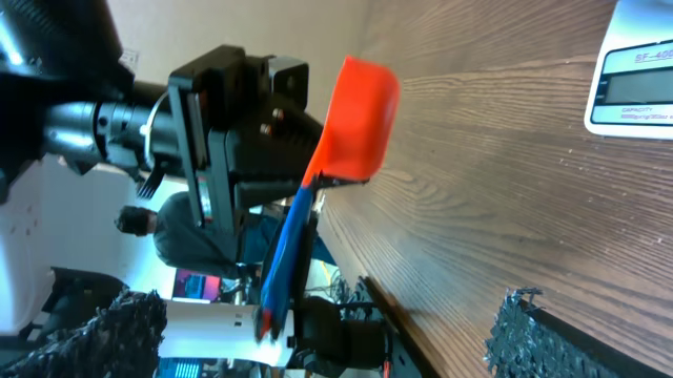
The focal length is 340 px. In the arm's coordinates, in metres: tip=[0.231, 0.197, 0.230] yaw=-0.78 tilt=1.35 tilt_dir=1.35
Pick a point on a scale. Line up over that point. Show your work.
Scale: at (629, 105)
Going straight down, the gripper lands at: (332, 312)
Error right in the image ≈ 0.011 m
Error up in the image ≈ 0.158 m
Image right, in the arm's axes = (cos(yaw), sin(yaw)) = (cos(-0.78), sin(-0.78)) = (0.711, -0.703)
Image up, in the arm's axes = (-sin(yaw), cos(yaw)) = (0.703, 0.711)
Move = error right · image right + error up · image up = 0.011 · (0.711, -0.703) + 0.158 · (0.703, 0.711) = (0.119, 0.105) m
New position = tip + move = (0.231, 0.197) + (0.119, 0.105) = (0.350, 0.302) m
Length of the move = √(0.119² + 0.105²) = 0.159 m
Lined up to begin with (within 0.02 m)? 0.159 ≥ 0.02, so no
